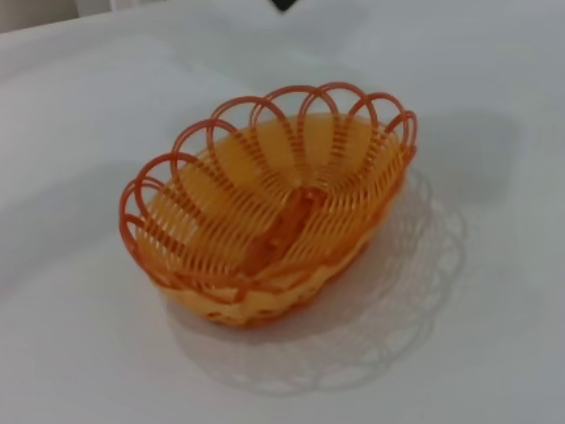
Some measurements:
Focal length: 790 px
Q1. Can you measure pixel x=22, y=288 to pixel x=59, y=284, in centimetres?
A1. 1.8 centimetres.

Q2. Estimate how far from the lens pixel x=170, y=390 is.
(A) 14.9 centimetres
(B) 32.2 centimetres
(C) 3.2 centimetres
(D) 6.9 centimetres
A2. B

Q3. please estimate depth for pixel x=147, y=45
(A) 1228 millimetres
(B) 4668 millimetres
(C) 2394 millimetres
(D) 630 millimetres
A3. D

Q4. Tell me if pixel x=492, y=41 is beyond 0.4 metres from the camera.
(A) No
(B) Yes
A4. B

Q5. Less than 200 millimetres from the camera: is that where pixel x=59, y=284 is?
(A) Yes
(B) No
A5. B

